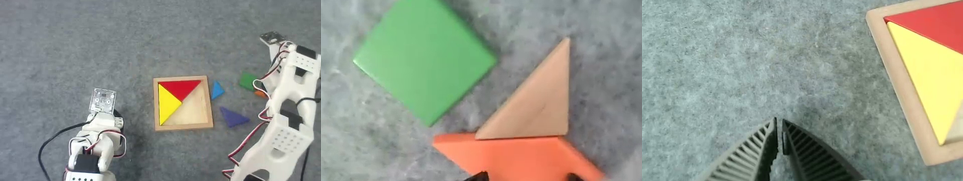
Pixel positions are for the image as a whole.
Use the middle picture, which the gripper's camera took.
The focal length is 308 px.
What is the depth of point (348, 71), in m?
0.12
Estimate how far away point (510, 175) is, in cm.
13.4
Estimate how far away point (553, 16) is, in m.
0.12
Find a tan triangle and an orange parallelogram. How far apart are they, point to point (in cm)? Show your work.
Tan triangle: pixel (534, 109), depth ≈ 12.1 cm
Orange parallelogram: pixel (520, 158), depth ≈ 13.0 cm
Difference across the image ≈ 2.0 cm
Depth difference = 13.0 - 12.1 = 0.9 cm
Distance = √(difference across the image² + depth difference²) = √(2.0² + 0.9²) = 2.2 cm
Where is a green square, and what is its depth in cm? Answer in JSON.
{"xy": [424, 51], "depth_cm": 11.2}
